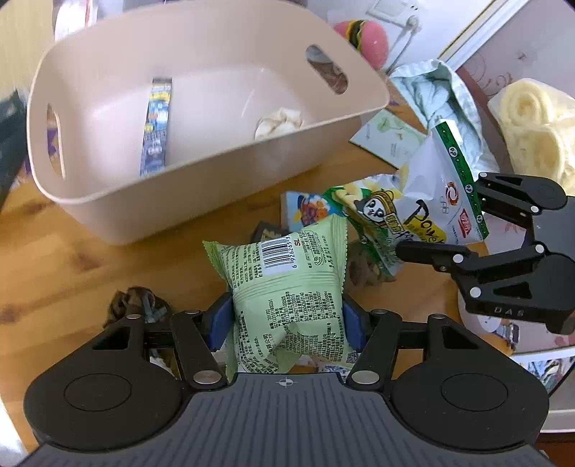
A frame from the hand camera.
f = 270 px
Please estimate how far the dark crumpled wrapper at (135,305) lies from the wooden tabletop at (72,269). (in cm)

8.8

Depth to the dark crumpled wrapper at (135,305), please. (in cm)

17.4

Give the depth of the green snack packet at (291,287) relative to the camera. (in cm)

12.1

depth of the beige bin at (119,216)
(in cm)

14.2

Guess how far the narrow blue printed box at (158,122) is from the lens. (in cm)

22.3

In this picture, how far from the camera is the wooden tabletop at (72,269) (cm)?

18.8

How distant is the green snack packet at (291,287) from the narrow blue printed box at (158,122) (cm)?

21.2

